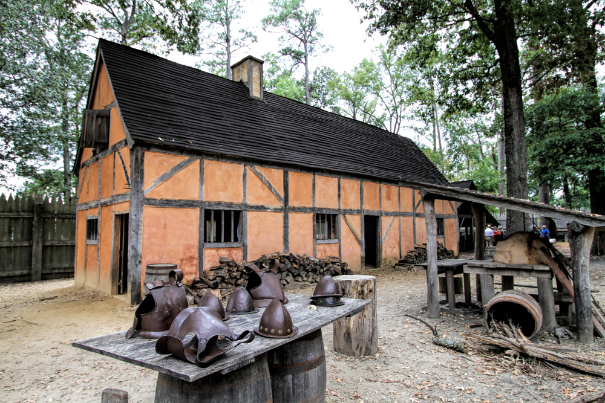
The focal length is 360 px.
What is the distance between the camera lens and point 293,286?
32.0 ft

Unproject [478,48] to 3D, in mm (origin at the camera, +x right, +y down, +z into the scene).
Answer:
(6667, -5809, 13539)

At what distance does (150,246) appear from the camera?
26.0 feet

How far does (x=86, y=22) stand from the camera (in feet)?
42.6

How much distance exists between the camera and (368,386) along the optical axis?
13.1ft

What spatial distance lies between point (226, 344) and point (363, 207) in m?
11.4

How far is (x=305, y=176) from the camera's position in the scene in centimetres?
1130

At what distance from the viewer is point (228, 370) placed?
1.92 meters

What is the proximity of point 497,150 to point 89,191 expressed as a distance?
3694 centimetres

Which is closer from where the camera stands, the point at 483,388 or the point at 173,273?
the point at 173,273

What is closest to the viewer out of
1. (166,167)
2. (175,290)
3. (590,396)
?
(175,290)

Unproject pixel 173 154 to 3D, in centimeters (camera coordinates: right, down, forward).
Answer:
(-304, -110, 846)

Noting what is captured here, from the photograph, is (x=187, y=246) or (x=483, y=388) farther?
(x=187, y=246)

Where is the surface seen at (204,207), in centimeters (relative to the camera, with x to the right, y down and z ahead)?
(-243, 15, 884)

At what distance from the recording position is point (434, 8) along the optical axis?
465 inches

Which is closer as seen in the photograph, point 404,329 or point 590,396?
point 590,396

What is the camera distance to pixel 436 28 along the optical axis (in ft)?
42.1

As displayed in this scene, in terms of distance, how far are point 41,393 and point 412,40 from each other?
1432 cm

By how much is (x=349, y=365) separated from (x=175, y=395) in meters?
2.95

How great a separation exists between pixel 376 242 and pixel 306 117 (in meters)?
5.73

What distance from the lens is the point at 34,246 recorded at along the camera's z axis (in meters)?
11.3

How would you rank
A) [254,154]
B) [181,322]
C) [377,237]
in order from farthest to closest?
[377,237] > [254,154] > [181,322]

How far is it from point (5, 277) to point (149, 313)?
11560 mm
